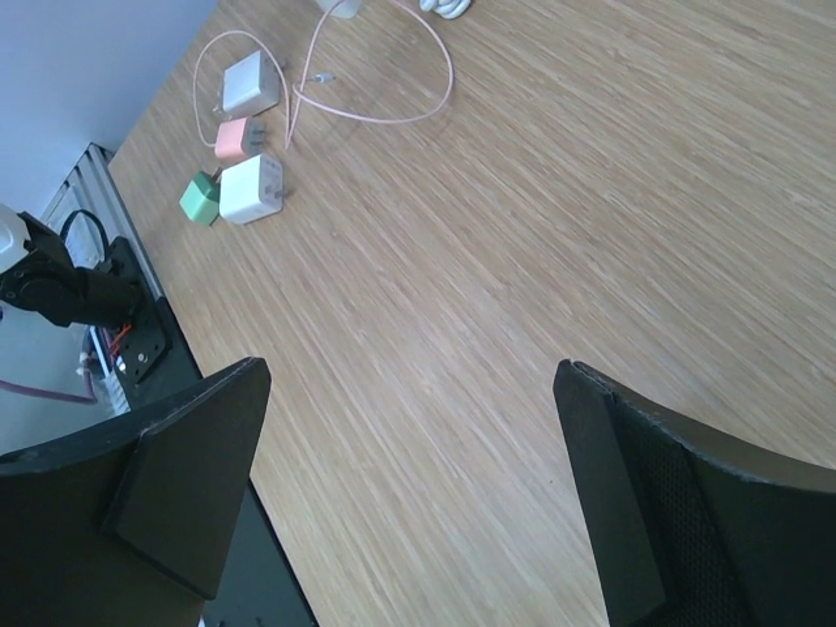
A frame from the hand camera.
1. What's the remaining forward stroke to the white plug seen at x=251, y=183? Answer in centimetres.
It's 32.6 cm.
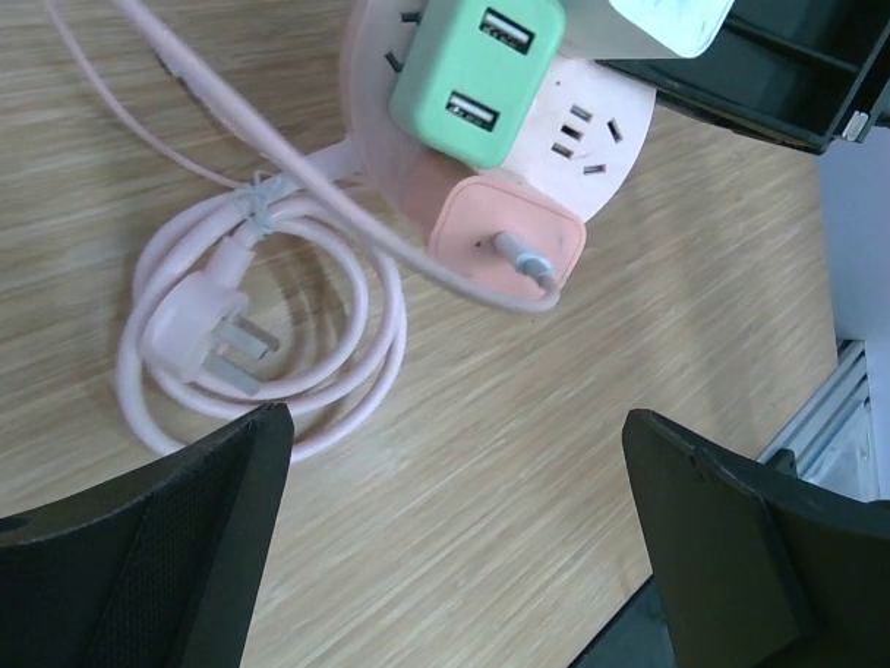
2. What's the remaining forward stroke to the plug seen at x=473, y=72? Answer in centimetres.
It's 4.6 cm.
